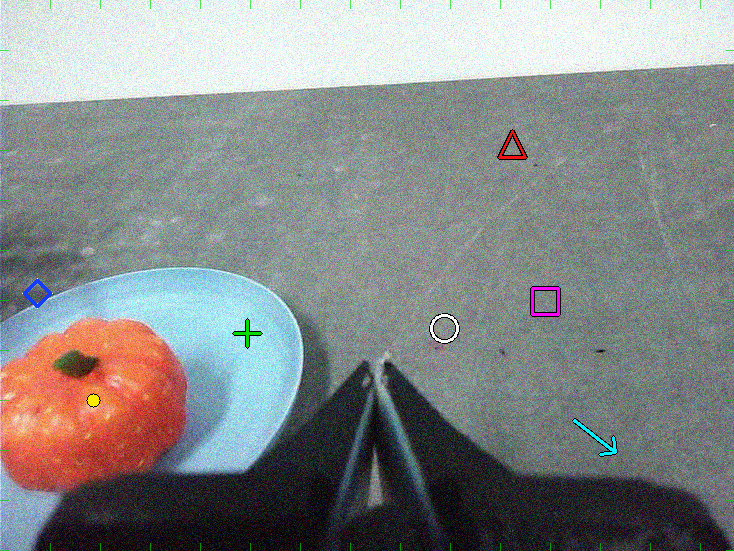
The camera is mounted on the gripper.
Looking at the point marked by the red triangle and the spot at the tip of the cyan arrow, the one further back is the point marked by the red triangle.
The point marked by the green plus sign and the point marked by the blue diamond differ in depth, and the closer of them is the point marked by the green plus sign.
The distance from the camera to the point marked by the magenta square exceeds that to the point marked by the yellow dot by 112 mm.
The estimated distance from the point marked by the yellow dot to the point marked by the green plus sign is 108 mm.
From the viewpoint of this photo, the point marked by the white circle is 311 mm away.
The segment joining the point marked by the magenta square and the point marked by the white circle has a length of 68 mm.
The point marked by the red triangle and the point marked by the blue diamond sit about 434 mm from each other.
